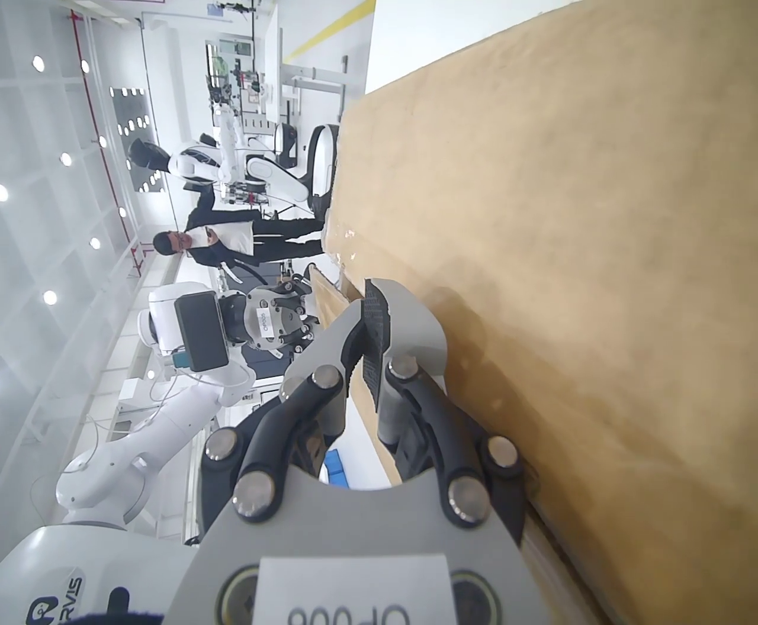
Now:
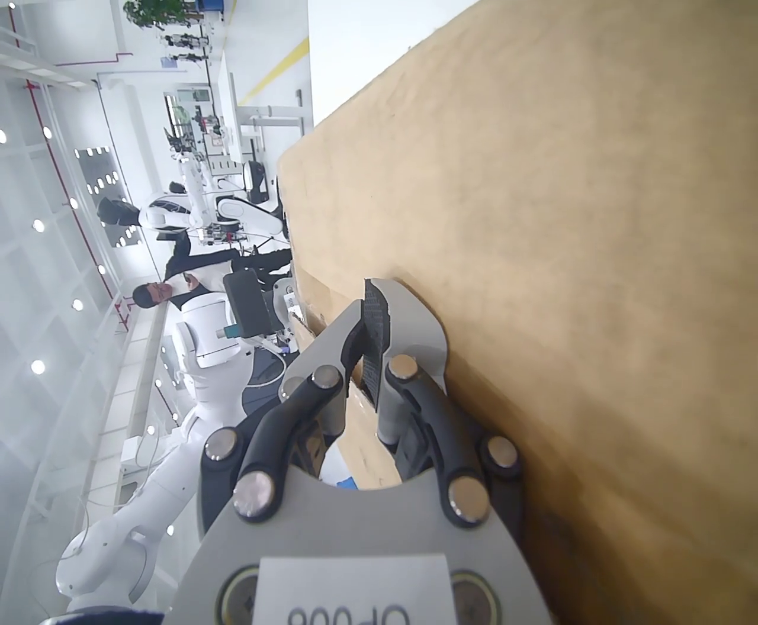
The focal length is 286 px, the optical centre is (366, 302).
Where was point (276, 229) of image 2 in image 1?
[301, 197]
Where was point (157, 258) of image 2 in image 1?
[177, 209]
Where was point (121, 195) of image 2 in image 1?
[151, 139]
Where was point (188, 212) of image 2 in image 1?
[218, 165]
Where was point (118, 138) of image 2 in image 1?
[154, 81]
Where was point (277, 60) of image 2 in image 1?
[326, 23]
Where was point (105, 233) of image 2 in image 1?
[129, 176]
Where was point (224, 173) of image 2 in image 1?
[256, 132]
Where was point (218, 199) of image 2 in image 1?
[248, 156]
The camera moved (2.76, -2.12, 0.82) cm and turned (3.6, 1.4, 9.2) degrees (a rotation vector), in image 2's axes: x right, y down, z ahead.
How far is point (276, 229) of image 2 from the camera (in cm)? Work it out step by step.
Match in image 1: (301, 197)
Lens distortion: small
With the camera's turn undone = (301, 197) rotated by (-3.6, -1.4, -9.2) degrees = (281, 228)
Disparity in x = 281 - 276 = 5 px, too small to triangulate
Depth by eye: about 224.1 cm
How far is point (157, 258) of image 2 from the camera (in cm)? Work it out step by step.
Match in image 1: (177, 209)
Lens distortion: small
With the camera's turn undone = (177, 209) rotated by (-3.6, -1.4, -9.2) degrees = (159, 259)
Disparity in x = 159 - 157 = 2 px, too small to triangulate
Depth by eye: about 611.2 cm
